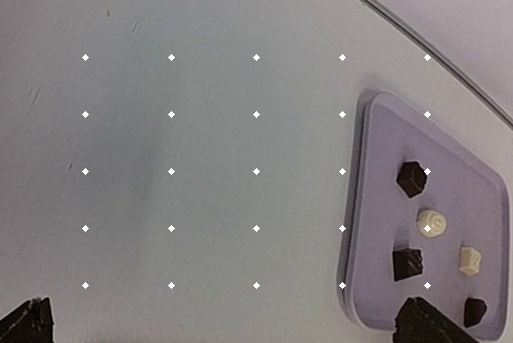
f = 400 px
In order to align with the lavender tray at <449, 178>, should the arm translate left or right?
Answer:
right
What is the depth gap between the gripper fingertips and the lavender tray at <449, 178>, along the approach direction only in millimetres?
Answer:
276 mm
